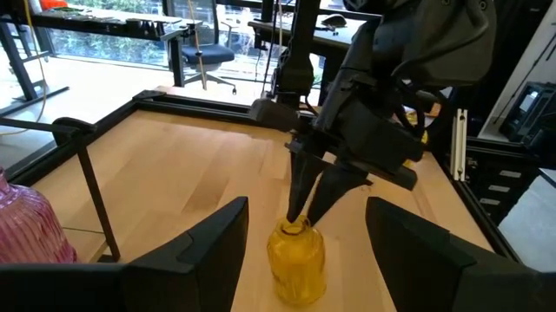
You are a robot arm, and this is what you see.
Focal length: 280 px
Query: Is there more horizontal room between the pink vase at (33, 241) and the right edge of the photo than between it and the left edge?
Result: yes
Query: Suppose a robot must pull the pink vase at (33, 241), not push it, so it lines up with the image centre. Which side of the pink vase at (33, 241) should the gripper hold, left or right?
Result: right
